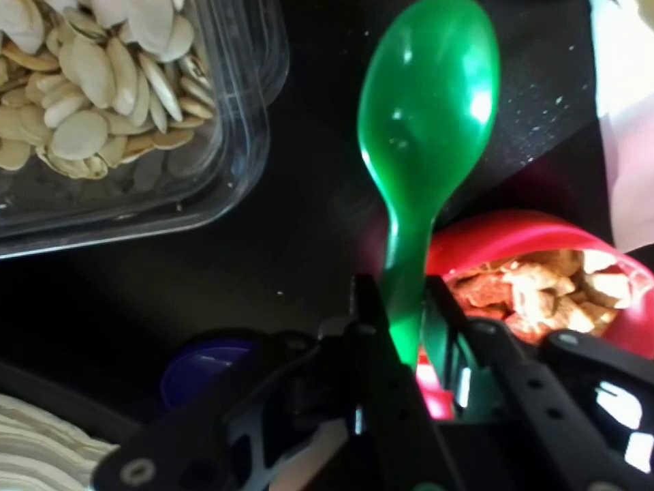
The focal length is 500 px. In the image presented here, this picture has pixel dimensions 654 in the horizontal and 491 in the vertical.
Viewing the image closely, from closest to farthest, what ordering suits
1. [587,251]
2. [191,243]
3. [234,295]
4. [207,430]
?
[207,430] → [587,251] → [191,243] → [234,295]

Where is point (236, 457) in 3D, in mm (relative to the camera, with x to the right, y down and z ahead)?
(-17, 40, 94)

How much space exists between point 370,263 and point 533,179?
8.4 cm

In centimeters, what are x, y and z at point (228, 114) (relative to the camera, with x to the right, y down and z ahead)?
(-2.8, -3.8, 14.3)

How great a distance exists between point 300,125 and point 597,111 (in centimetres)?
12.0

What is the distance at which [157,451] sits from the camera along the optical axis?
8.5 cm

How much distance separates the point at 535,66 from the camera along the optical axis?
0.194m

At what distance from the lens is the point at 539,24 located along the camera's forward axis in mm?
185

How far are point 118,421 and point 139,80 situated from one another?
20.4 centimetres

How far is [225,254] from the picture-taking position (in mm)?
245

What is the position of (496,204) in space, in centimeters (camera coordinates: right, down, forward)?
(7.7, -1.9, 23.1)

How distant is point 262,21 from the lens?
177 millimetres

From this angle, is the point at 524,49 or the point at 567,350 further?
the point at 524,49

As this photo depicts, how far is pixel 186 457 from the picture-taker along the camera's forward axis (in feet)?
0.276

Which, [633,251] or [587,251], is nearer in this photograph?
[587,251]

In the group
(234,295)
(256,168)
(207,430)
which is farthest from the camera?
(234,295)

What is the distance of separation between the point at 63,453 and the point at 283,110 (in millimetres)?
212

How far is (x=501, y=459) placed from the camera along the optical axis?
0.087 meters

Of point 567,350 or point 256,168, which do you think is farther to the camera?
point 256,168

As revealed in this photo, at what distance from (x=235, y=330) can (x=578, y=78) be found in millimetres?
202

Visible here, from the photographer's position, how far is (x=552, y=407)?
0.092 meters

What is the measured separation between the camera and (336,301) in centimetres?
26.7
